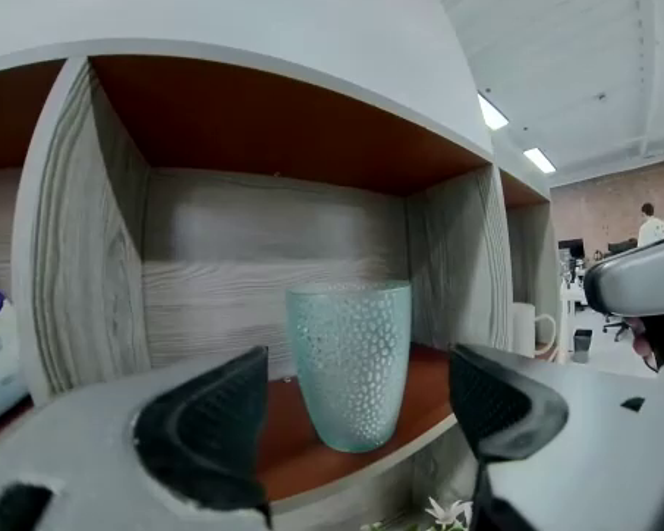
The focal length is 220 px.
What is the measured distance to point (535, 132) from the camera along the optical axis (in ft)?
6.830

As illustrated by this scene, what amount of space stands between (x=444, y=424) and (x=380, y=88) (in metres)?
0.423

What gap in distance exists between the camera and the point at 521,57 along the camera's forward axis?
104.4 centimetres

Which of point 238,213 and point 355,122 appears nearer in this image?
point 355,122

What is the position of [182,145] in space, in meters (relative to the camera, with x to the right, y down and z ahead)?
(-0.117, -0.087, 0.141)

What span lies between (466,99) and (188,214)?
636mm

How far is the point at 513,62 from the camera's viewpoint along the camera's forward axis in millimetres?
1120

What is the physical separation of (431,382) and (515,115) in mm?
3432

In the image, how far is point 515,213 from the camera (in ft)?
1.117

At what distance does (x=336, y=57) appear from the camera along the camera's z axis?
246mm

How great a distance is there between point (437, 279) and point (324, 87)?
0.751 feet

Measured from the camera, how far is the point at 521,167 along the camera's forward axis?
3.279 m

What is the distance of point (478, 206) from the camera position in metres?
0.186

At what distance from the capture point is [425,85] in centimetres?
33.0

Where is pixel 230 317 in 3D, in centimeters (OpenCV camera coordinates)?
(-9.4, 4.9, 20.0)

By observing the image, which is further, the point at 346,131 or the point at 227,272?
the point at 227,272

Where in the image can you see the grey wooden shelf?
[76,247]

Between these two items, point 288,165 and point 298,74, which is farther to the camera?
point 288,165

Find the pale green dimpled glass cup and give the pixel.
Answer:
(349,367)
